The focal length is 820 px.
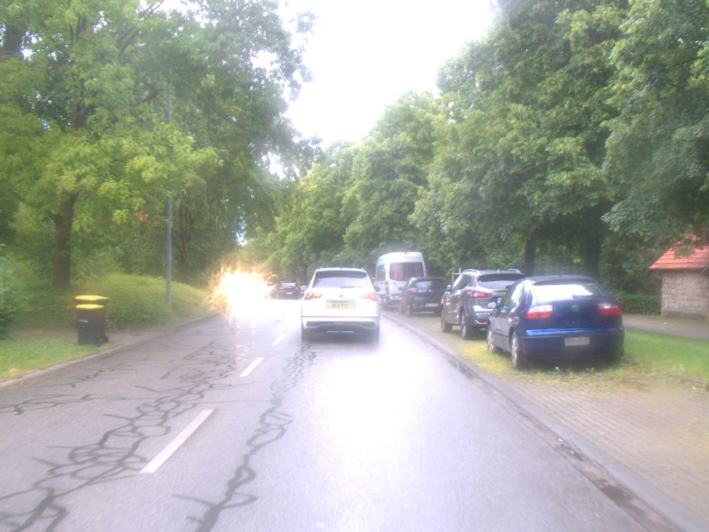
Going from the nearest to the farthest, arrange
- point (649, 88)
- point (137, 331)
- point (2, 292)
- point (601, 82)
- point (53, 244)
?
point (2, 292)
point (649, 88)
point (137, 331)
point (601, 82)
point (53, 244)

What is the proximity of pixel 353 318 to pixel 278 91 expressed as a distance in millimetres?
6898

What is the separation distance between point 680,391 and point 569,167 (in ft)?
50.5

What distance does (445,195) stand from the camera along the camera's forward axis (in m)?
29.4

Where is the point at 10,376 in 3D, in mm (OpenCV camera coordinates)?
(-5295, 1617, 12727)

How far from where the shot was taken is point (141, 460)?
6779 millimetres

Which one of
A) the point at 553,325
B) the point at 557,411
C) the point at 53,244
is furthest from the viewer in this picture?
the point at 53,244

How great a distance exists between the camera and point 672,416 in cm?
843

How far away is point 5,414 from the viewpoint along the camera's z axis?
9490mm

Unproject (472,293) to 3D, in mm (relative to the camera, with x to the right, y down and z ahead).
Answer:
(2752, 607, 19023)

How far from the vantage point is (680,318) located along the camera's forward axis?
1597 inches

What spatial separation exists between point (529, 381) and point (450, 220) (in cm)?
1676

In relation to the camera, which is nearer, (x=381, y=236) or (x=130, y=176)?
(x=130, y=176)

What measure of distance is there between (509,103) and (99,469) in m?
24.2

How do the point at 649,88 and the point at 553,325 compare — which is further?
the point at 649,88

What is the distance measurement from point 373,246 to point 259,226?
18494 millimetres

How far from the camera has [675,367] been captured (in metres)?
11.6

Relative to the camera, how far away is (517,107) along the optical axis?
2609 cm

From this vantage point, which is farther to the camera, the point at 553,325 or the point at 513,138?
the point at 513,138

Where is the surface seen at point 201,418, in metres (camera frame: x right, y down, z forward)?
(-1.58, 1.51, 8.54)

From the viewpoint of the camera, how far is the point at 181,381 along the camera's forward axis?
11.8 m

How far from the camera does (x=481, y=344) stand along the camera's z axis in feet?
56.2

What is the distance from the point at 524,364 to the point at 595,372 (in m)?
1.10
